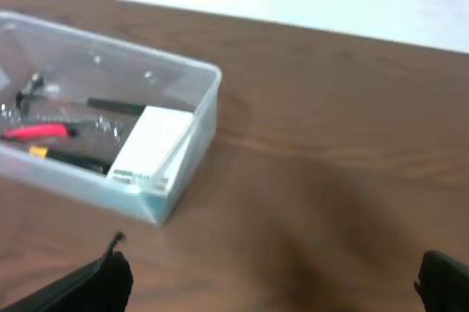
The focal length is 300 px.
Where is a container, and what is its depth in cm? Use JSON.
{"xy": [102, 66], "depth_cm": 40.0}
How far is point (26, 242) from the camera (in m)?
0.311
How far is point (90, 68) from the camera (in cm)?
41.0
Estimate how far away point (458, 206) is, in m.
0.382
